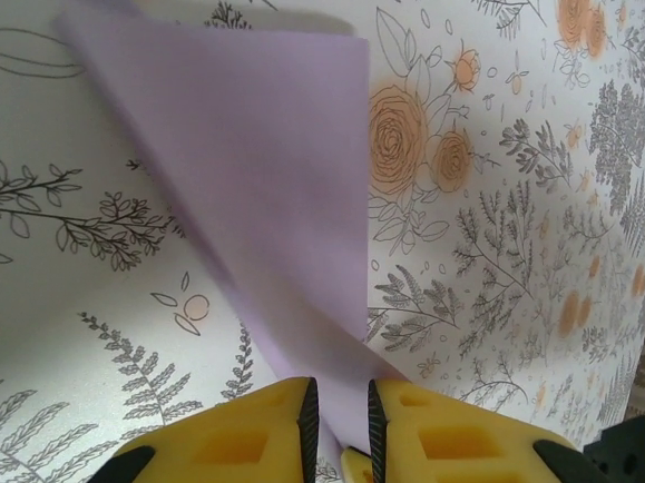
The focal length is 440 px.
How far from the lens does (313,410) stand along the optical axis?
80 mm

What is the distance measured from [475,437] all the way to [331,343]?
0.283 ft

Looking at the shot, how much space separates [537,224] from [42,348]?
0.840ft

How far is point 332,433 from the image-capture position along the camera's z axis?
6.02 inches

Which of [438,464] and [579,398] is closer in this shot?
[438,464]

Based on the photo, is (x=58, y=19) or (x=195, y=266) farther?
(x=195, y=266)

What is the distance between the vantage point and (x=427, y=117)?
170 millimetres

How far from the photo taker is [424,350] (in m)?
0.201

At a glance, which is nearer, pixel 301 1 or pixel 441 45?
pixel 301 1

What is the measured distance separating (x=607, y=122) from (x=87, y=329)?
36.0 cm

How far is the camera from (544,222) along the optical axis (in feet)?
0.880

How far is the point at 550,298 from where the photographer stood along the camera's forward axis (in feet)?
0.988

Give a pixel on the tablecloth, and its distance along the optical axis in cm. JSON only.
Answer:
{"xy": [510, 194], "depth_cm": 23.1}

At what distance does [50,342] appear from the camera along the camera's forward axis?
9.7 cm

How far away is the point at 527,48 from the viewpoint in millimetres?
213

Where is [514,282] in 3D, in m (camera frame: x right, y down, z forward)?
(0.114, 0.024, 0.254)

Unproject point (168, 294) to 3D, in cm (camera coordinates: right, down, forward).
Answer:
(-4.0, 1.4, 11.3)

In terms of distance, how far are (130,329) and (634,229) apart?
1.593 feet
